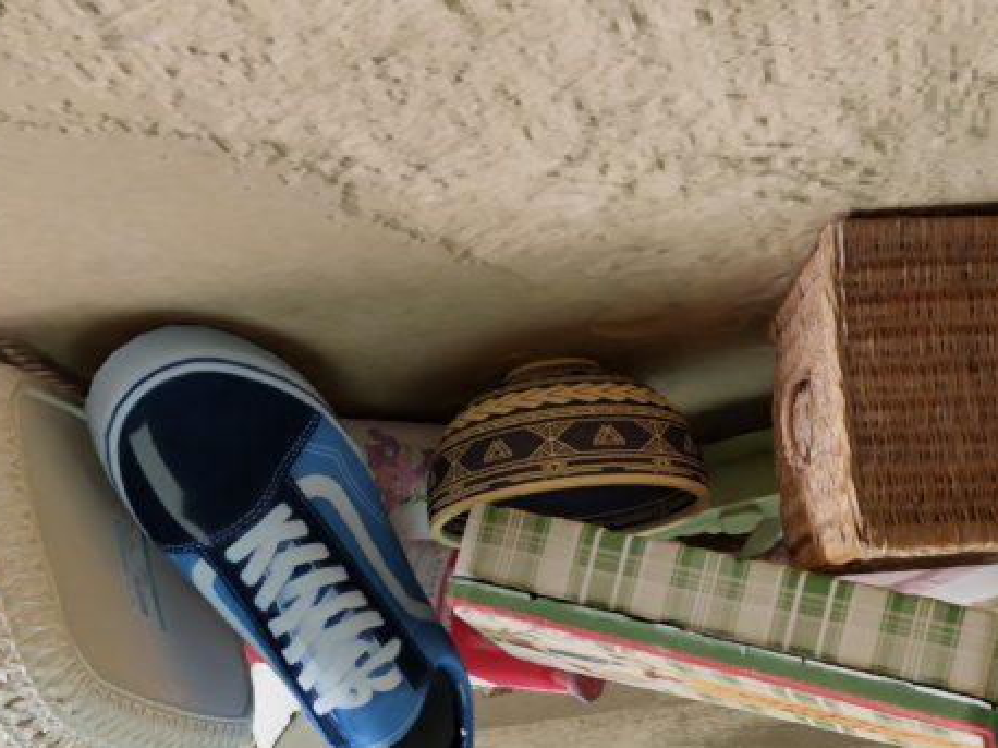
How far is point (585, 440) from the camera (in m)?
0.772
